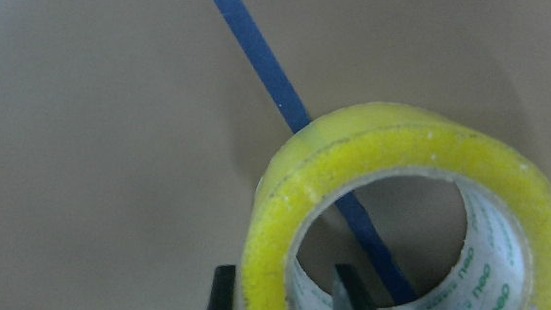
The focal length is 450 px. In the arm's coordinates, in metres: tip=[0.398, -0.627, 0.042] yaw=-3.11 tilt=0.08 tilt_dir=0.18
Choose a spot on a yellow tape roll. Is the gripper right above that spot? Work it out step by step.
Yellow tape roll: at (500, 285)
Going straight down, the gripper lands at: (284, 293)
Error right in the picture ~ 0.078 m
Error up in the picture ~ 0.001 m
Picture right, in the arm's axes = (cos(yaw), sin(yaw)) = (cos(-3.11), sin(-3.11)) = (-1.000, -0.032)
Picture up, in the arm's axes = (-sin(yaw), cos(yaw)) = (0.032, -1.000)
Move = error right * picture right + error up * picture up = 0.078 * (-1.000, -0.032) + 0.001 * (0.032, -1.000) = (-0.078, -0.003) m
Target = tip + move = (0.398, -0.627) + (-0.078, -0.003) = (0.320, -0.630) m
Length of the move = sqrt((-0.078)**2 + (-0.003)**2) = 0.078 m
Lined up (within 0.02 m)? 0.078 >= 0.02, so no
